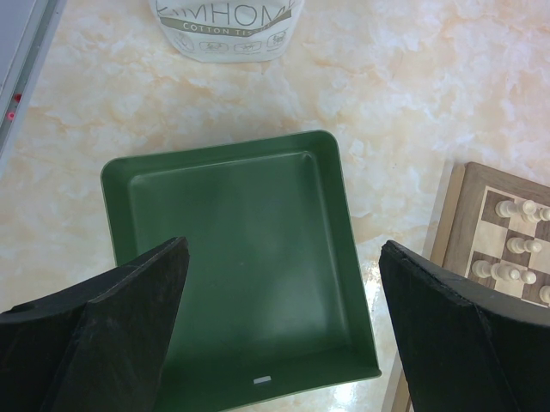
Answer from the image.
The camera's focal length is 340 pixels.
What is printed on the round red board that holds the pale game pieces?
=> The board is square and checkered, not round and red.
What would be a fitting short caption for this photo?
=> Gripper above a tray on a marbled surface
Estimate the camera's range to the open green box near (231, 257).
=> Seen from the camera, the open green box near (231, 257) lies at a depth of 30.6 cm.
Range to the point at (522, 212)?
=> Measured from the camera, the point at (522, 212) is 32.2 cm away.
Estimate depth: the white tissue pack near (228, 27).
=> The z-distance from the camera to the white tissue pack near (228, 27) is 25.9 cm.
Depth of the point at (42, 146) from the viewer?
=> In this image, the depth of the point at (42, 146) is roughly 29.3 cm.
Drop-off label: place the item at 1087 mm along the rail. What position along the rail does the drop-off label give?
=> The label gives 1087 mm along the rail.
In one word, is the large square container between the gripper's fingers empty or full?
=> Empty
